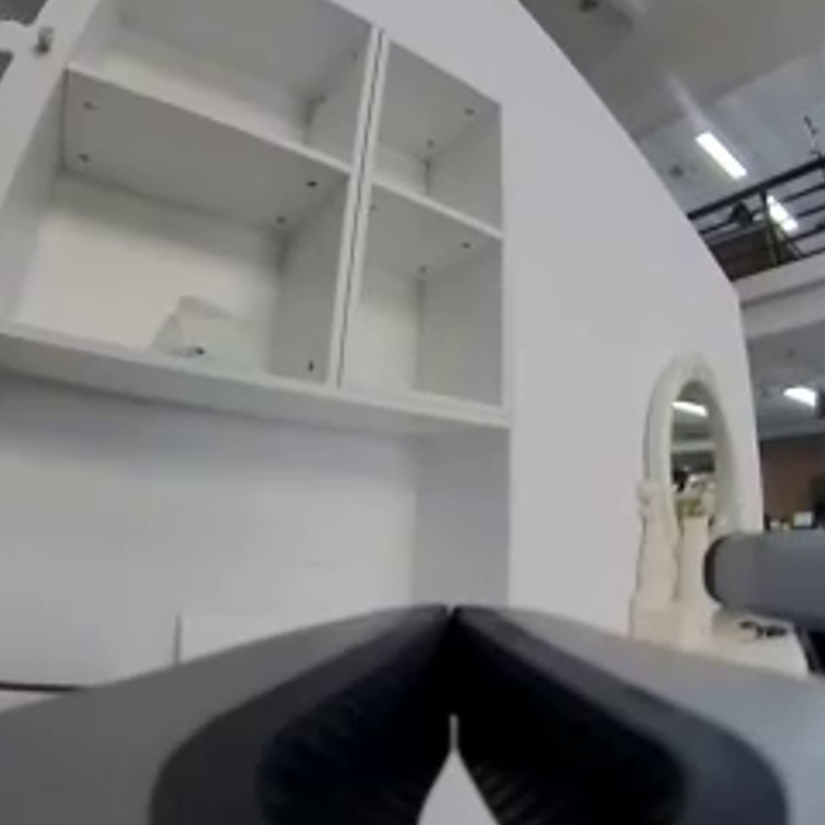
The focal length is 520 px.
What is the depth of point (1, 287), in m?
0.493
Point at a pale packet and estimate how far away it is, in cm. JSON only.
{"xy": [194, 331], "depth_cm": 57.7}
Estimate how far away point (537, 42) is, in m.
1.606
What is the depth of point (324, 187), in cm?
73.2
